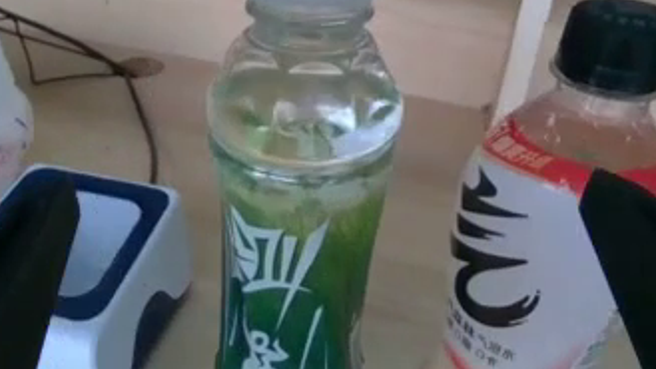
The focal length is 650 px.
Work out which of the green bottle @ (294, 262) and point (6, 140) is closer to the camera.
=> green bottle @ (294, 262)
